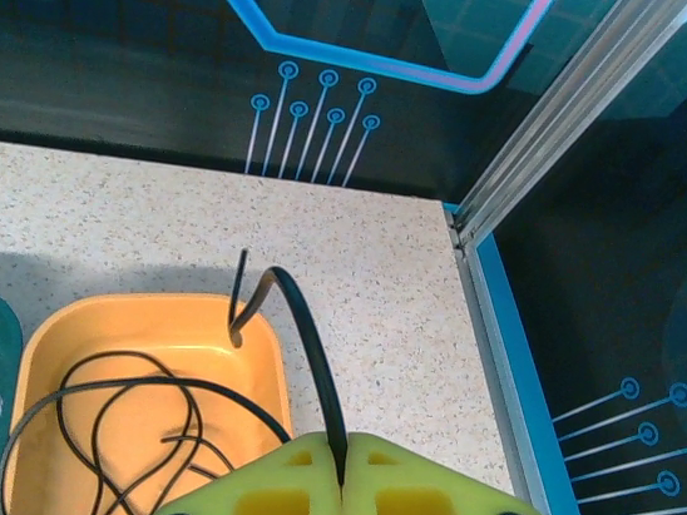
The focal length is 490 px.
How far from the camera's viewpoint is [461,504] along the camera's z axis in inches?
2.54

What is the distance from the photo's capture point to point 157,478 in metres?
0.33

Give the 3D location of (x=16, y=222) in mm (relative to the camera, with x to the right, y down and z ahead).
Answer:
(-278, -30, 410)

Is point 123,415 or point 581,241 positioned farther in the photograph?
point 581,241

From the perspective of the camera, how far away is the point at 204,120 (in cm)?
46.8

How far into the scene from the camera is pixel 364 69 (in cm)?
44.1

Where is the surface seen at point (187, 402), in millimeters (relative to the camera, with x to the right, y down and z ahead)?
(-118, 110, 365)

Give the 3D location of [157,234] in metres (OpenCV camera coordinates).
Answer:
(-0.170, -0.020, 0.445)

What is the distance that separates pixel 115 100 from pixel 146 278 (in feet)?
0.53

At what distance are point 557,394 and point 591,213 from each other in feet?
0.57

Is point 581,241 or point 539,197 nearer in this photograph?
point 581,241

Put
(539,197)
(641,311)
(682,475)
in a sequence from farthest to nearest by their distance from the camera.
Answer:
(539,197), (641,311), (682,475)

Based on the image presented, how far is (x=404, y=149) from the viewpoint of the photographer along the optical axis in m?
0.53

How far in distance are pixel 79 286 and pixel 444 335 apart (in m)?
0.33

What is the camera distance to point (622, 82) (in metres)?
0.43

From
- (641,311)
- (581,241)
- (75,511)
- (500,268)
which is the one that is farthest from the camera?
(500,268)

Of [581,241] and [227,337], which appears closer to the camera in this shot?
[227,337]

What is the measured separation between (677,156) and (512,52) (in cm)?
16.1

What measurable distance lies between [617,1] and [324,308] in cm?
35.3

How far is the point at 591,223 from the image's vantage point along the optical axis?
1.485ft

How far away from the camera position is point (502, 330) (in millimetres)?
520

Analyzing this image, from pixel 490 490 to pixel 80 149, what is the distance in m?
0.51

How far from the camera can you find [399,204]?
1.843 ft
